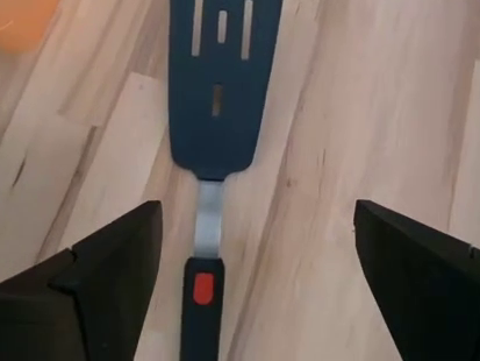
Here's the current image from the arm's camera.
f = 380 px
(1) I need the distance from the fingertips to the handle at (203,269). Spell it out.
Solution: Fourteen centimetres
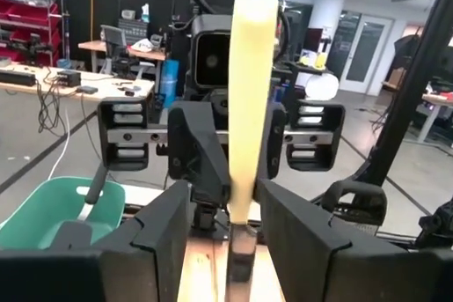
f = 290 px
(2) I need the distance from the fingertips to the pale yellow handle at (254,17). Spell it out.
Solution: Seven centimetres
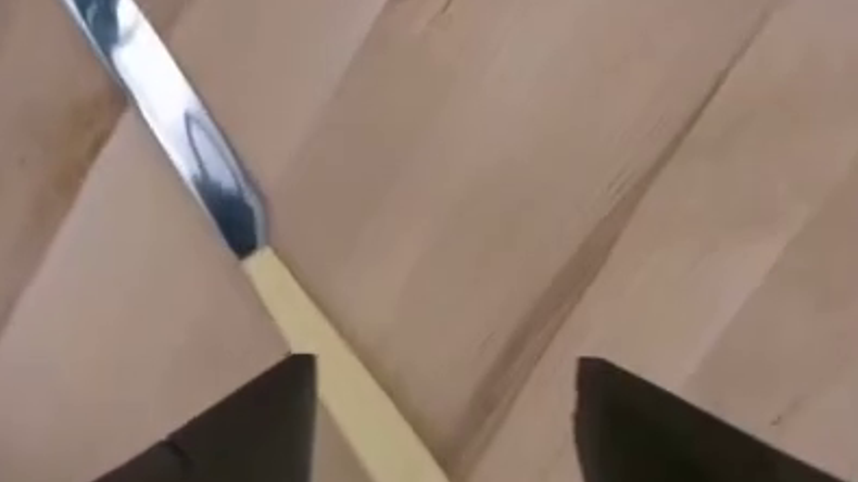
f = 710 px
(3) I need the distance from the fingertips to the pale-handled utensil at (392,454). Spell it out.
Solution: Eleven centimetres
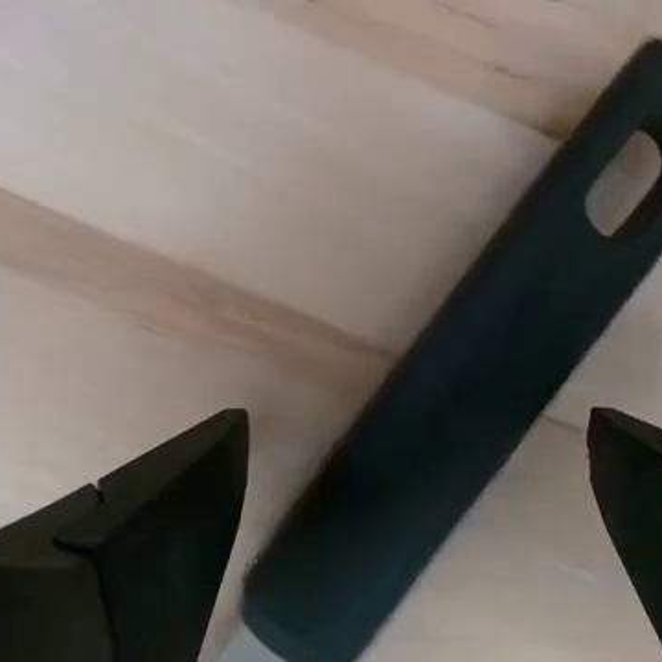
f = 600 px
(4) I need the distance from the fingertips to the handle at (552,278). Spell it out.
Solution: Four centimetres
